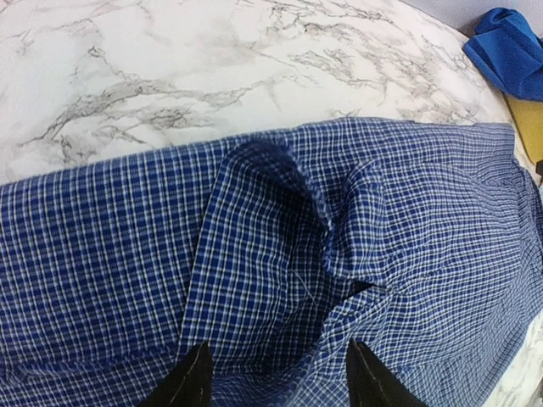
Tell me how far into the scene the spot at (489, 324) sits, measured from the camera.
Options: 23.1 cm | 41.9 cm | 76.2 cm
23.1 cm
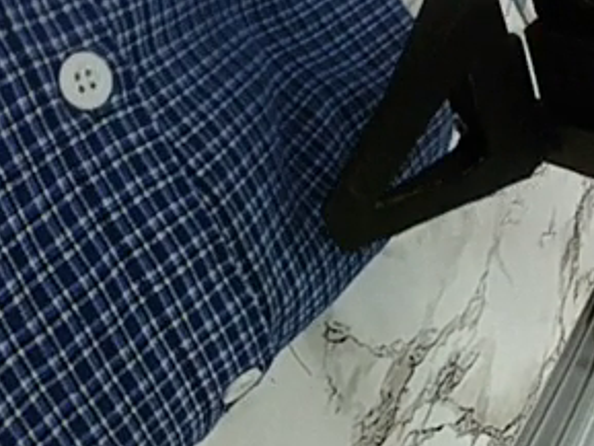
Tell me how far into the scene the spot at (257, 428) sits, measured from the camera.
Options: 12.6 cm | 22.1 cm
22.1 cm
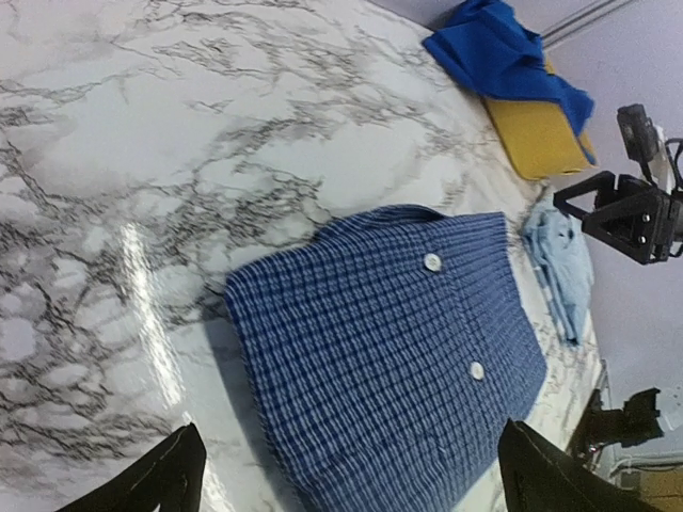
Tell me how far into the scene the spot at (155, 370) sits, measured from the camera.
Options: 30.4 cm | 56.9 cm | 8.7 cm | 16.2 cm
16.2 cm
